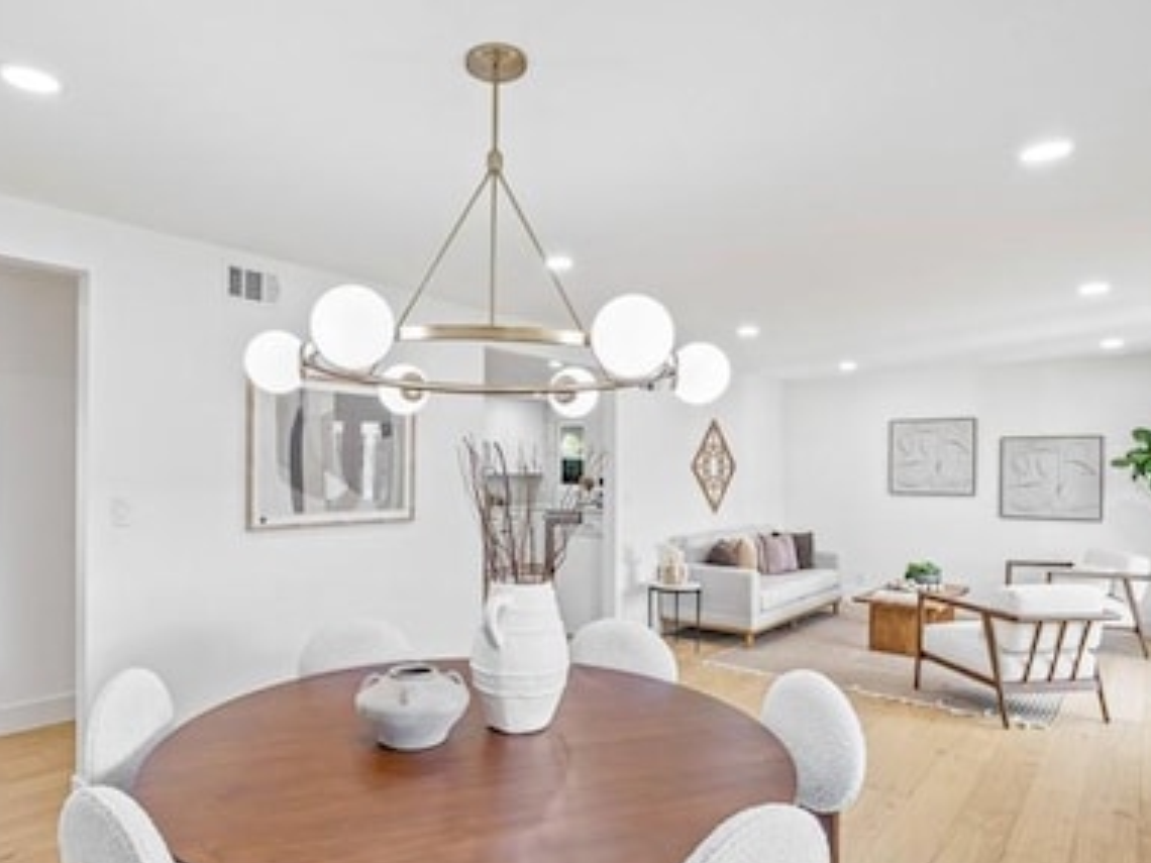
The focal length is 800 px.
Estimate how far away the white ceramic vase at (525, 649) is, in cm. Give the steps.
Endpoints: (514, 584), (520, 735)
Physical size ≈ 34.4 cm
Size in pixels = √((520 - 514)² + (735 - 584)²) = 151 px
Distance from the camera = focal length · physical size / size in pixels = 800 · 34.4 / 151 = 182.3 cm
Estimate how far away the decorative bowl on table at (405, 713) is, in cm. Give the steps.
Endpoints: (354, 701), (470, 701)
Physical size ≈ 24.7 cm
Size in pixels = 470 - 354 = 116 px
Distance from the camera = focal length · physical size / size in pixels = 800 · 24.7 / 116 = 170.3 cm
